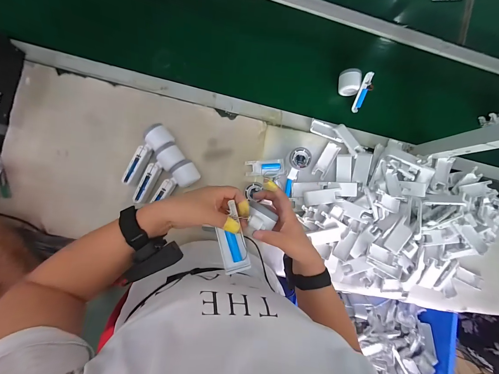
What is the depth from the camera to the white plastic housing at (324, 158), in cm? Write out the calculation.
Edge pixels: (333, 142), (314, 175)
True span across the view ≈ 10.8 cm
Span in the image = √((333 - 314)² + (175 - 142)²) = 38 px
Focal length ≈ 230 px
Depth = focal length · true span / span in the image = 230 · 10.8 / 38 = 65.4 cm
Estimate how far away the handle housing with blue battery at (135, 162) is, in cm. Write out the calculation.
Edge pixels: (147, 144), (126, 185)
True span across the view ≈ 11.3 cm
Span in the image = √((147 - 126)² + (185 - 144)²) = 46 px
Depth = focal length · true span / span in the image = 230 · 11.3 / 46 = 56.5 cm
